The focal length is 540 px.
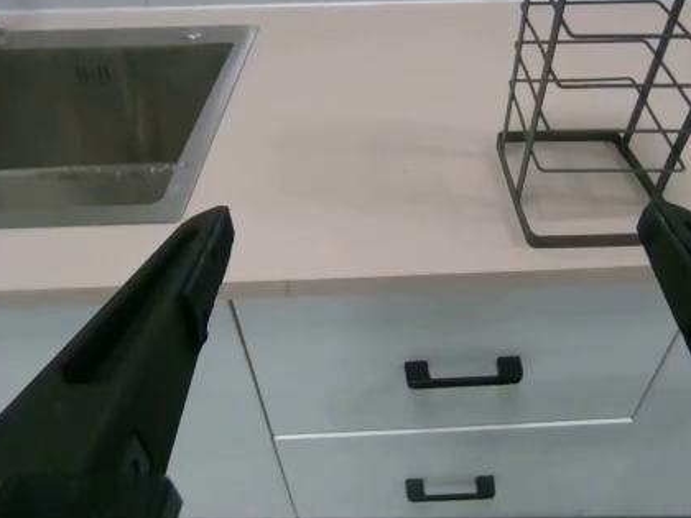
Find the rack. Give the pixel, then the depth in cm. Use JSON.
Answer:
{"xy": [619, 99], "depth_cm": 55.9}

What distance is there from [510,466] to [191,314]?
21.72 inches

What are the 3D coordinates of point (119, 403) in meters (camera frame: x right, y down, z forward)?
(-0.031, 0.020, 0.078)

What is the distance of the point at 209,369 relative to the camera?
1.425 ft

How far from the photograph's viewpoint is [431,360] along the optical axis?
43.7cm

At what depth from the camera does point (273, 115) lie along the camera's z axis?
0.565 m

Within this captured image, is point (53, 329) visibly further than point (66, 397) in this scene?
Yes

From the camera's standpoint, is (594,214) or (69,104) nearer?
(594,214)

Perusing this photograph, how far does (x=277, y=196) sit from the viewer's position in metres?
0.452

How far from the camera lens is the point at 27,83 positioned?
0.725 metres

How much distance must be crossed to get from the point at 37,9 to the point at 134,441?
0.933 meters

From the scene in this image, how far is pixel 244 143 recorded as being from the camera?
0.524 metres

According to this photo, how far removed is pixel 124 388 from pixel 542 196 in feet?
1.290

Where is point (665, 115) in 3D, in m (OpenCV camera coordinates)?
(0.332, -0.149, 0.526)

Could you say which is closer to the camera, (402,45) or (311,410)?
(311,410)

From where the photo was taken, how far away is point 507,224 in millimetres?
403

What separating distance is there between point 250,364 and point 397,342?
11.5 cm

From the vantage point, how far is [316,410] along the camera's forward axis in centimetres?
48.1
